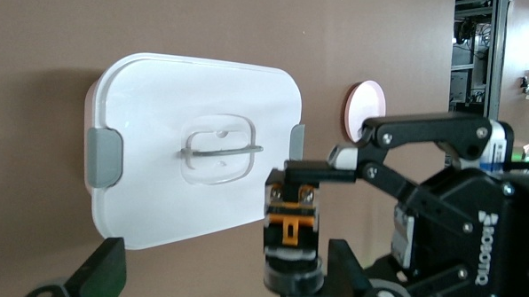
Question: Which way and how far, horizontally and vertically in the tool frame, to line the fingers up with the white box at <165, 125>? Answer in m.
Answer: To center the white box at <165, 125> on the tool axis, the gripper moves 0.090m to the left and 0.043m up.

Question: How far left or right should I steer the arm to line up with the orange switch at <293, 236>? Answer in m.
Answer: Roughly 0.034m to the right for the orange switch at <293, 236>.

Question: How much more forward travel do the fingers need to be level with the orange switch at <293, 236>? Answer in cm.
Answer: Estimated 1.2cm.

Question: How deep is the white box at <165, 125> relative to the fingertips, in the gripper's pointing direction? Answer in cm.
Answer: Around 25.7cm forward.

